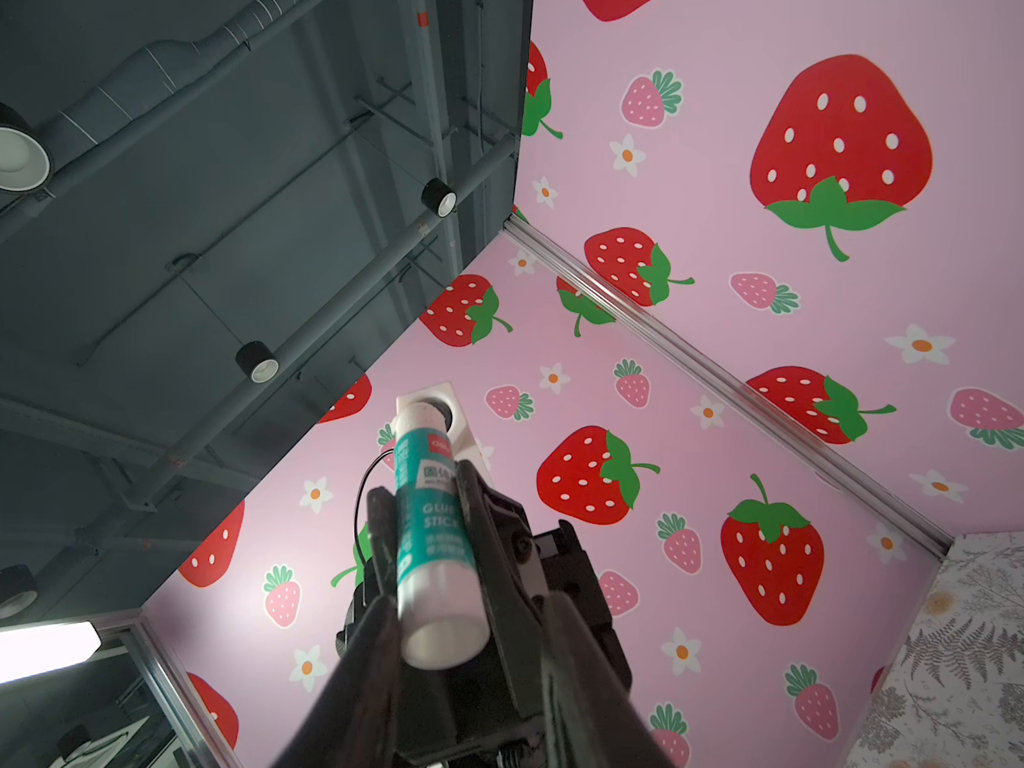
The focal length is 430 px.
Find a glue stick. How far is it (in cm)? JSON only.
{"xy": [443, 618], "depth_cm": 9.2}
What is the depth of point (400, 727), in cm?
13.2
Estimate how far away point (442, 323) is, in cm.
91.3
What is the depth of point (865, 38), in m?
0.386
